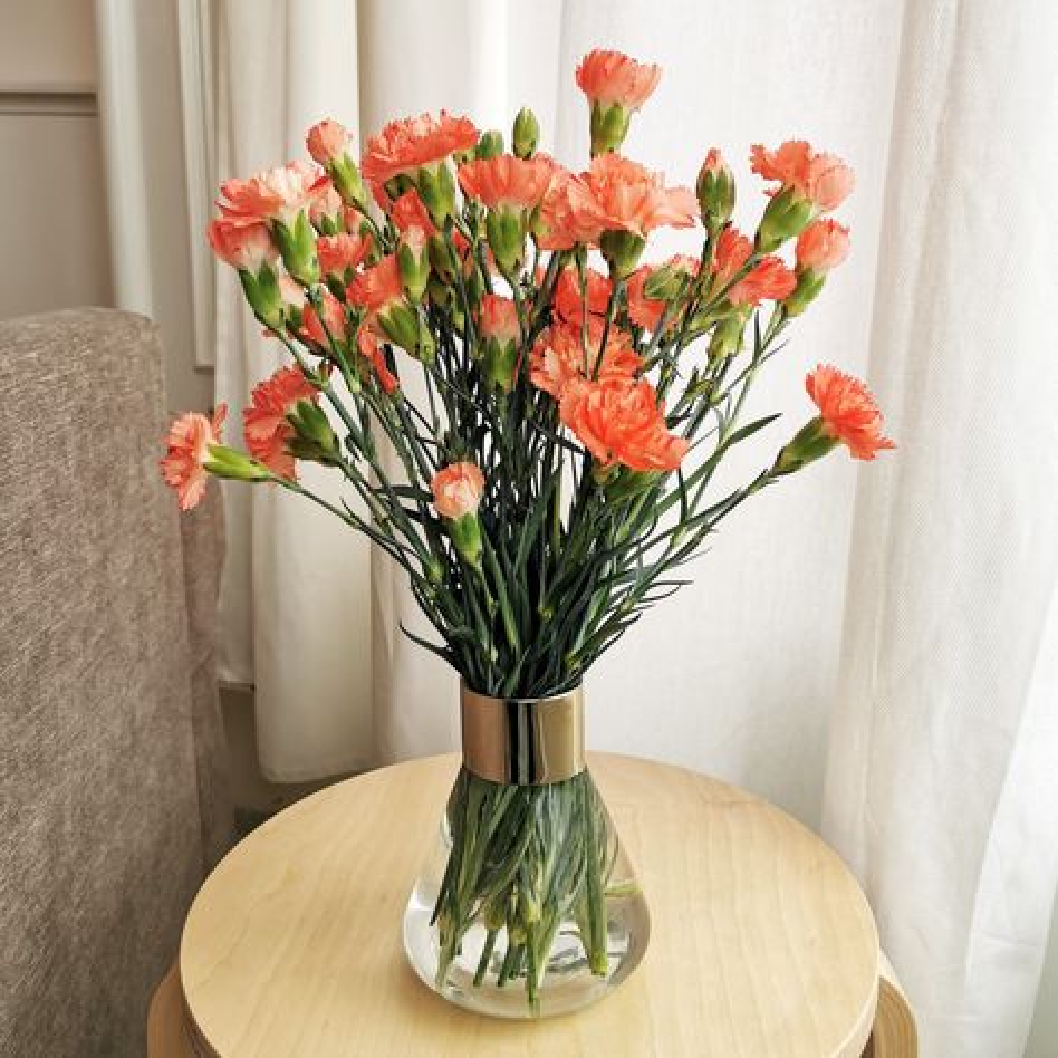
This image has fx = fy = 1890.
Quick check: width of the glass vase, in cm? Tell me briefly.
Roughly 10.7 centimetres.
I'm curious how wide the bouquet of carnations is. Answer in cm. Tell me briefly.
Something like 42.7 centimetres.
which one closer to camera, the glass vase or the orange carnation flower @ (612, 204)? Tell me briefly.
The orange carnation flower, by the look of it.
What would the carnation bud @ (715, 193) measure tip to tip, in cm? Answer in a sentence.
I make the carnation bud @ (715, 193) about 3.9 centimetres.
Estimate the carnation bud @ (715, 193)'s real width, not how big it looks in the image. Answer in cm. Tell me briefly.
Around 1.7 centimetres, I'd say.
Ignoring perspective, which is bigger, the glass vase or the orange carnation flower @ (612, 204)? Answer in a sentence.
The glass vase is the larger one.
